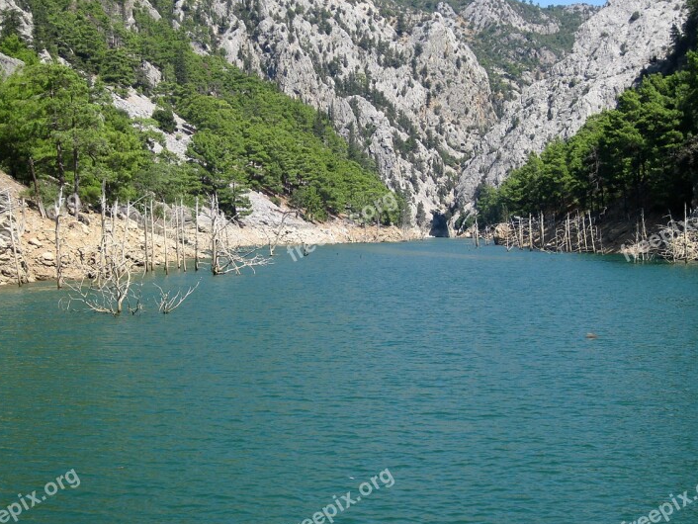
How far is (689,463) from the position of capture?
20.2 meters

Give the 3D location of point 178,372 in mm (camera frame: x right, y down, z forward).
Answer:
(-7047, 4559, 30871)

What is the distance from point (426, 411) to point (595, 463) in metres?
6.40

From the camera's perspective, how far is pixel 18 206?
62995mm

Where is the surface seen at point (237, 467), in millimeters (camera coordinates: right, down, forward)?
(-3012, 5563, 20221)

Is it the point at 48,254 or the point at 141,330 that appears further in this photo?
the point at 48,254

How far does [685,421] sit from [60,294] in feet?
141

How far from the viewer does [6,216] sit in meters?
59.6

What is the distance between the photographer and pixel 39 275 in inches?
2417

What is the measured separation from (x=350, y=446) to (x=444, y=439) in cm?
289

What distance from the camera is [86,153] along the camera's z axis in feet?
234

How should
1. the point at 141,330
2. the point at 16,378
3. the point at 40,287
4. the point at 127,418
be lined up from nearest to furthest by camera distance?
the point at 127,418, the point at 16,378, the point at 141,330, the point at 40,287

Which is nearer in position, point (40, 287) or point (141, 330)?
point (141, 330)

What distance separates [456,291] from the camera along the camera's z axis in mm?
62982

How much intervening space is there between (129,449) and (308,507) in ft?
21.9

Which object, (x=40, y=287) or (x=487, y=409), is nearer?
(x=487, y=409)

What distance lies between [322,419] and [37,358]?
1535 cm

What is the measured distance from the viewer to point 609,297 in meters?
54.1

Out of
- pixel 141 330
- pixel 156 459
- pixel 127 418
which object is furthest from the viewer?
pixel 141 330

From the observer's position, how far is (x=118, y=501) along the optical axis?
18.1 meters

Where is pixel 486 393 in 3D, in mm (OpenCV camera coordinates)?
(5131, 4872, 27501)

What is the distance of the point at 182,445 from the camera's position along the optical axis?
22.0 m

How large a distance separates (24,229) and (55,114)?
421 inches
